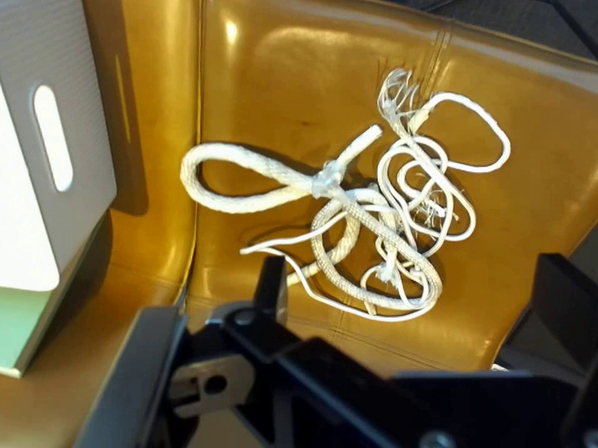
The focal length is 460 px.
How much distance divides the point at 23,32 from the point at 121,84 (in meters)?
0.129

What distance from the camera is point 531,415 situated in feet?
0.263

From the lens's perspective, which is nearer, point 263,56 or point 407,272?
point 263,56

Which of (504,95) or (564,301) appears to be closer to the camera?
(564,301)

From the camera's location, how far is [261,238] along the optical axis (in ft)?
1.894

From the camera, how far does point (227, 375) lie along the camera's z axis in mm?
107

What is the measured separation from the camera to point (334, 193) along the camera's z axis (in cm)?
51.0

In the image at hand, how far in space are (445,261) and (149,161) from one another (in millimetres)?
371

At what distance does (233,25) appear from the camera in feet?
1.426

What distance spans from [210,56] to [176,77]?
0.145 feet

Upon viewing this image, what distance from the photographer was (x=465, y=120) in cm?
45.6

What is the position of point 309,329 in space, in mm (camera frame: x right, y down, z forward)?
(15, 142, 615)

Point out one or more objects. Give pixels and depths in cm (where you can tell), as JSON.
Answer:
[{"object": "tangled off-white rope", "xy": [327, 180]}, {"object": "tan leather chair", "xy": [318, 81], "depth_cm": 45.7}]

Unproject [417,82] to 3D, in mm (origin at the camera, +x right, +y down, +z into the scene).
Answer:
(117, -140, 444)

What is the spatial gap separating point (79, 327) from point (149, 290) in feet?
0.284

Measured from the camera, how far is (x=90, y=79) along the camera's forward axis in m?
0.480

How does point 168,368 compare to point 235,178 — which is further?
point 235,178

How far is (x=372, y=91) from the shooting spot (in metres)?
0.456
